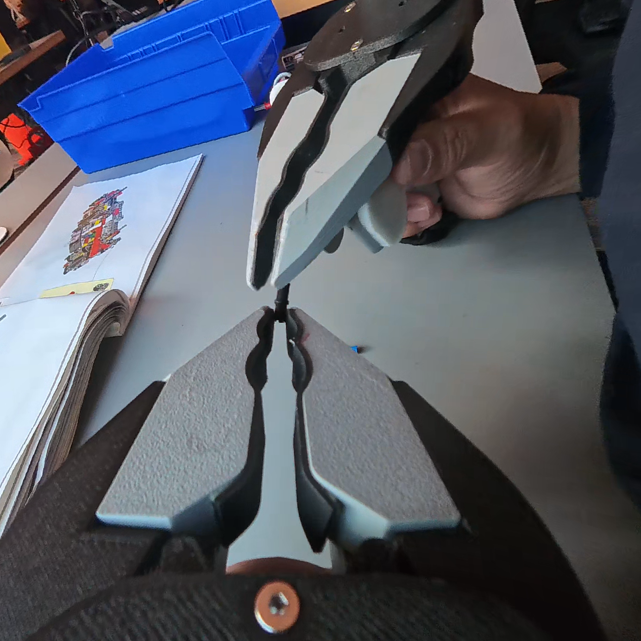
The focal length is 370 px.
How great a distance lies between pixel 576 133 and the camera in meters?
0.22

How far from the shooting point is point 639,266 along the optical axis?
0.13 meters

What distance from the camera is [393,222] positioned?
180 millimetres

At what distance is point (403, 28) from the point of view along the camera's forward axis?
160mm

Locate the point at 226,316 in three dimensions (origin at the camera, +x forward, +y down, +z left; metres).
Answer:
(0.259, -0.001, 0.068)

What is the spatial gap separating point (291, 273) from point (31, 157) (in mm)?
3093

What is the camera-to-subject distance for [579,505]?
5.75 inches

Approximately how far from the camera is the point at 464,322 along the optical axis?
0.21 meters

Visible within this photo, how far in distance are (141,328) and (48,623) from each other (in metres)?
0.26

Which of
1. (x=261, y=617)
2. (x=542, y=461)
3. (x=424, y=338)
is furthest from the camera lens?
(x=424, y=338)

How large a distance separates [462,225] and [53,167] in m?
0.65

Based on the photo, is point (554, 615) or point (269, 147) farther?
point (269, 147)

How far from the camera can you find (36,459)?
19.0cm

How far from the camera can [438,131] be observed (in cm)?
18.1

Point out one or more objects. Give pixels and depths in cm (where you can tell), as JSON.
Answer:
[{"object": "black pin", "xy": [280, 303]}, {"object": "blue bin", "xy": [164, 84], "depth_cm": 41.9}, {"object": "grey table", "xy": [462, 311], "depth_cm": 21.7}]

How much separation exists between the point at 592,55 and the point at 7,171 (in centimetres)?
105.1

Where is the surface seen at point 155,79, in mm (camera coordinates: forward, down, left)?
(415, -264, 186)

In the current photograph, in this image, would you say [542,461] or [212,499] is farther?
[542,461]
